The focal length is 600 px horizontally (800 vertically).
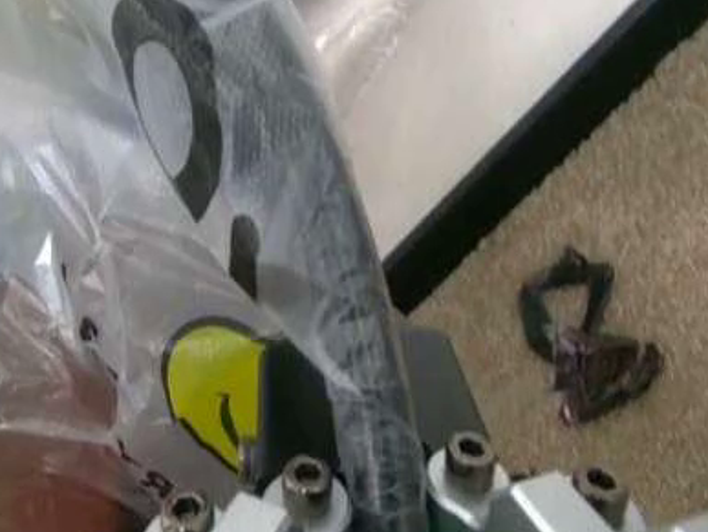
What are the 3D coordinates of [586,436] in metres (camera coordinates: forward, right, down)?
(0.394, 0.145, 0.081)

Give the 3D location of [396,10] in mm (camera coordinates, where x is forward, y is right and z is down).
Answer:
(318, 20, -98)

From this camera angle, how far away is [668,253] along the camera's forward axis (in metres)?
0.410

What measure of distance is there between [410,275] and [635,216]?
159 mm

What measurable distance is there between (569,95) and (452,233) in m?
0.107

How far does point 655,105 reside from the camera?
17.76 inches

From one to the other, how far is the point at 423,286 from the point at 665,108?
19.1cm

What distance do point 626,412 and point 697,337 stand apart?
0.168ft

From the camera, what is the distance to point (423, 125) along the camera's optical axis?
43.4 centimetres

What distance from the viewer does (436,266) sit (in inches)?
19.42

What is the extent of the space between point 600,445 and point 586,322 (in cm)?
6.5

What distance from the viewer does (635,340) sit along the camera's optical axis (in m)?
0.398

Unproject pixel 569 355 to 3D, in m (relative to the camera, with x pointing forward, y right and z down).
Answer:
(0.419, 0.143, 0.046)

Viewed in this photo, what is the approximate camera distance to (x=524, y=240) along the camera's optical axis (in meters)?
0.473

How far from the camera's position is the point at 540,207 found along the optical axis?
0.475 m

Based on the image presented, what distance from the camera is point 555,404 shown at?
16.30 inches

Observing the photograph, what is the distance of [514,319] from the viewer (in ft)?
1.497

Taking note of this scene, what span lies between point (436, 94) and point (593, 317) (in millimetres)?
154
